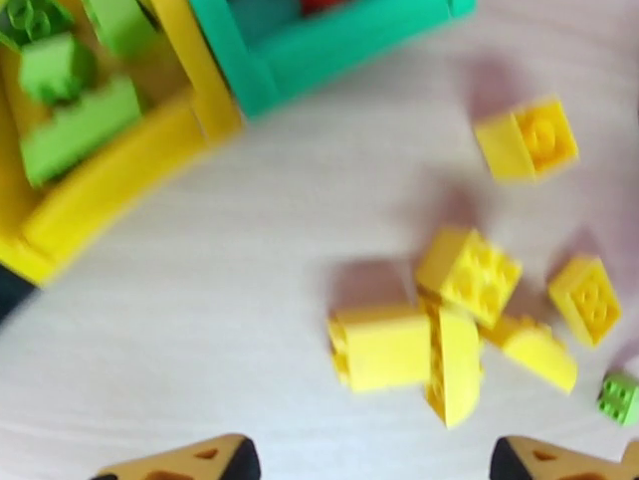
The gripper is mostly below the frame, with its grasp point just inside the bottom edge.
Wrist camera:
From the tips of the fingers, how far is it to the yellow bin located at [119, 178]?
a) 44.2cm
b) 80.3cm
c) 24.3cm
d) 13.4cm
d
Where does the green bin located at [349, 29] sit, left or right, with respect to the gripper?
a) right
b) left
b
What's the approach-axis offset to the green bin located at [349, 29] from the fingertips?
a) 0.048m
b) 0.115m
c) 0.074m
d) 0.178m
b
